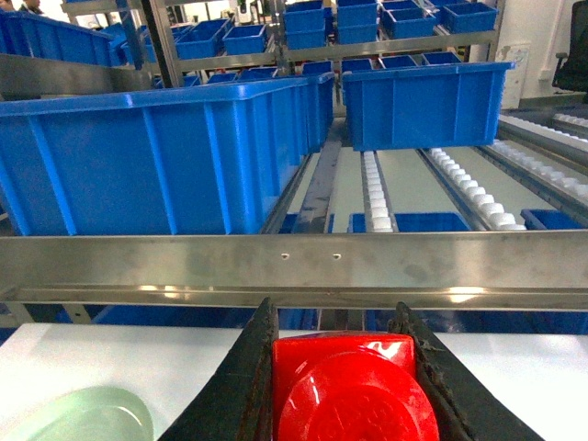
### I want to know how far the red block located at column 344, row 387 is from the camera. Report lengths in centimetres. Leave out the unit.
7

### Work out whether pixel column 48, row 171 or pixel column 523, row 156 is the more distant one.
pixel column 523, row 156

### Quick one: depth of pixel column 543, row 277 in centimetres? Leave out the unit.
38

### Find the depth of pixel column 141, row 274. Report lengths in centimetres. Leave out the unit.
44

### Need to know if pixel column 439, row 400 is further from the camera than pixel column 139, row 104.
no

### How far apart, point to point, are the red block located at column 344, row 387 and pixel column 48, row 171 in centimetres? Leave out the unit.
44

